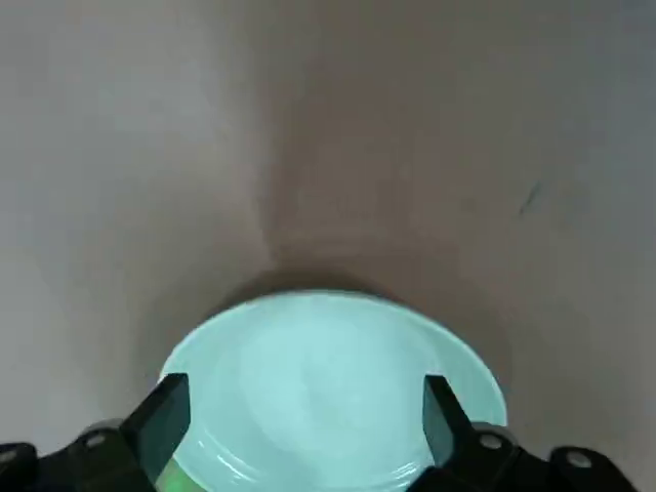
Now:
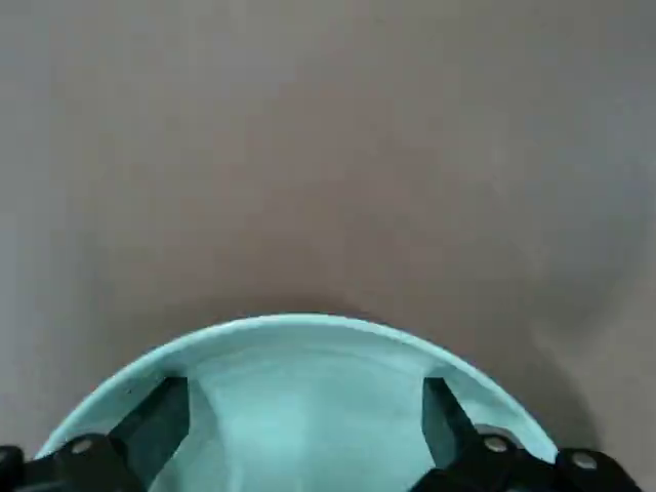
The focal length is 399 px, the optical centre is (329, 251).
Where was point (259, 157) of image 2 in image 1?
out of view
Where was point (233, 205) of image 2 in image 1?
out of view
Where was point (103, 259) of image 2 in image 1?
out of view
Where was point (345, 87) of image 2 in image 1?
out of view
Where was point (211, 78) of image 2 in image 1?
out of view
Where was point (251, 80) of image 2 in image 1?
out of view
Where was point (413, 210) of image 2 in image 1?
out of view
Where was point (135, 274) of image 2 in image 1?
out of view
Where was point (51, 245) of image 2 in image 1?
out of view
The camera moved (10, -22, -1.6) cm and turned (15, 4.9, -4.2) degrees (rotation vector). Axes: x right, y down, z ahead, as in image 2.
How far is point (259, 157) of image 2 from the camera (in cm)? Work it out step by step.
Match in image 1: out of view, so can't triangulate
Depth by eye ≈ 13.6 cm
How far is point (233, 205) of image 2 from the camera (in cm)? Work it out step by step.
Match in image 1: out of view, so can't triangulate
Depth by eye ≈ 14.0 cm
